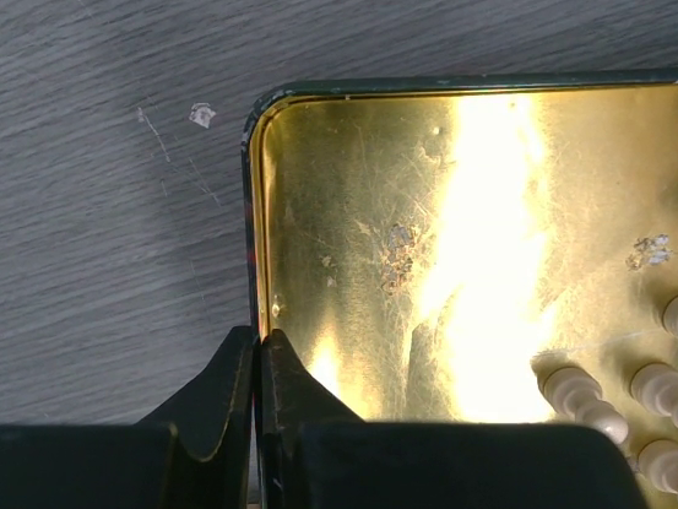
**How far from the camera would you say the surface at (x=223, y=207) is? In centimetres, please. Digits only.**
17.2

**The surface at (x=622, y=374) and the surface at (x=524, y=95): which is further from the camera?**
surface at (x=622, y=374)

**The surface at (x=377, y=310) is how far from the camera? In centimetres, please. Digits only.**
18.2

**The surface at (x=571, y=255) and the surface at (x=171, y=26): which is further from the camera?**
surface at (x=571, y=255)

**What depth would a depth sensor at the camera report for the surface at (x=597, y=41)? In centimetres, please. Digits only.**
16.8

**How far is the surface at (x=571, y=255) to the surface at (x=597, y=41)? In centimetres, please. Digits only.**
6.5

